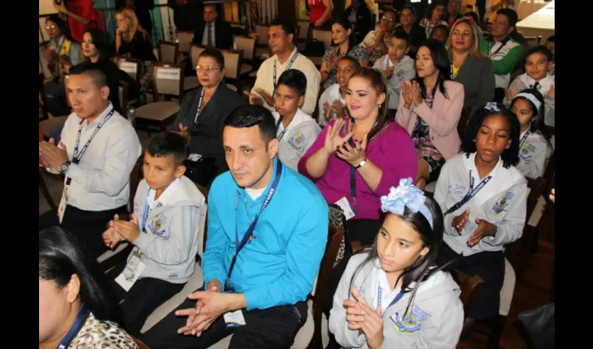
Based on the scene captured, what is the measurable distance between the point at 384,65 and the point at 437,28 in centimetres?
130

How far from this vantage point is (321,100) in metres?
3.78

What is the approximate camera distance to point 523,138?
282 centimetres

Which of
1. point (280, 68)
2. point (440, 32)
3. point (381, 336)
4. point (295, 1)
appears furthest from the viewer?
point (295, 1)

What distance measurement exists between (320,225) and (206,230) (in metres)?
0.68

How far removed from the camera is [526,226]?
2441 millimetres

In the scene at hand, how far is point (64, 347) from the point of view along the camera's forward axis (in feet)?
3.94

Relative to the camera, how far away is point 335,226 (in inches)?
68.9

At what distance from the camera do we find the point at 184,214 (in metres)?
1.95

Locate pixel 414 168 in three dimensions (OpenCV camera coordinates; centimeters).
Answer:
(61, -3, 221)

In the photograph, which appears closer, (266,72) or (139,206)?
(139,206)

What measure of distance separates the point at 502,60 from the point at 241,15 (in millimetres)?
5740

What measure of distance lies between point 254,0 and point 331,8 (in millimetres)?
2752

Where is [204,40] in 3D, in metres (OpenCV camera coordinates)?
(-1.28, -1.86, 5.94)

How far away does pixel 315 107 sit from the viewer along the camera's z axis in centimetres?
385

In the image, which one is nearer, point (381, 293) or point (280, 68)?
point (381, 293)

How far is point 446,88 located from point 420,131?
357mm

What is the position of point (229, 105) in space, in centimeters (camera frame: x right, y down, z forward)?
(-51, -52, 323)

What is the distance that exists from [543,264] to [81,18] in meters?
6.30

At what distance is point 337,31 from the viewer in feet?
14.5

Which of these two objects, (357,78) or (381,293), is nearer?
(381,293)

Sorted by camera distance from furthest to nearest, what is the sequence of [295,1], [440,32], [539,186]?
[295,1] > [440,32] > [539,186]

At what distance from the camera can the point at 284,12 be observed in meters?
9.06
